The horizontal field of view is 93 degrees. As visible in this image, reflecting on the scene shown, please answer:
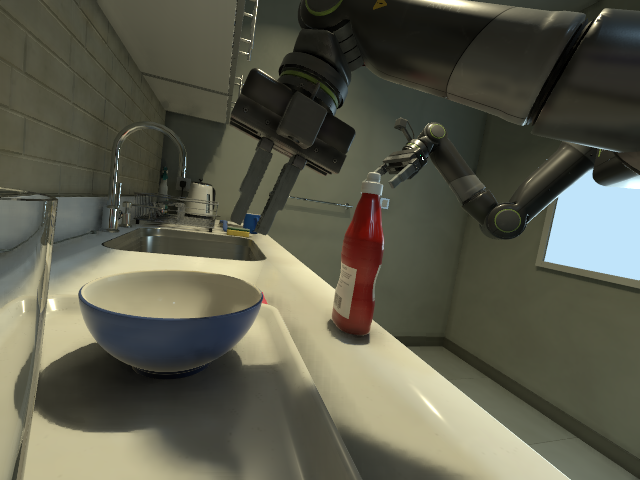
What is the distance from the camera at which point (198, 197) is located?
1756 mm

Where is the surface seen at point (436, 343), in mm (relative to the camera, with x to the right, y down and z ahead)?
(1059, 941, 2784)

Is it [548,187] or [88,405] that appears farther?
[548,187]

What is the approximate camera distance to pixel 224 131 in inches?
78.83

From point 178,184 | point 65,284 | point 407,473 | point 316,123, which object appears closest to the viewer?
point 407,473

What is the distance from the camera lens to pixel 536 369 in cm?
201.6

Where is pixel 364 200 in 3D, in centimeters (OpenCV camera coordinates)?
(6.2, -5.5, 42.5)

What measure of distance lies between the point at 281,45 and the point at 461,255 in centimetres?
219.8

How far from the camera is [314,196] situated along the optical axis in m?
2.251

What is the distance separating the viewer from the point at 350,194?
233.8cm

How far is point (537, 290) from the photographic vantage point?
2066mm

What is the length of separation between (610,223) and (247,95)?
87.84 inches

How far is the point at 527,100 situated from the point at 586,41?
0.129ft

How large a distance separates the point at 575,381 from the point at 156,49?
2647 millimetres

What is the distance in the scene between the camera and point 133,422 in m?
0.205

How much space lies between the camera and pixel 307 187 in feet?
7.303

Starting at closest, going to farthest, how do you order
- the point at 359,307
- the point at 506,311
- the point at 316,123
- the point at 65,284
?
the point at 316,123 < the point at 359,307 < the point at 65,284 < the point at 506,311

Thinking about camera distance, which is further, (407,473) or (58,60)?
(58,60)

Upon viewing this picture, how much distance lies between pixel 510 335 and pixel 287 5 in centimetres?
274.9

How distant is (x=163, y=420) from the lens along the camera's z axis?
21.1 cm

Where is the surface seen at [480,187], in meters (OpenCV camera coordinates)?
(0.414, -0.135, 0.789)

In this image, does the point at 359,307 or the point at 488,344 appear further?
the point at 488,344

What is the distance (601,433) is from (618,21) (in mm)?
2324
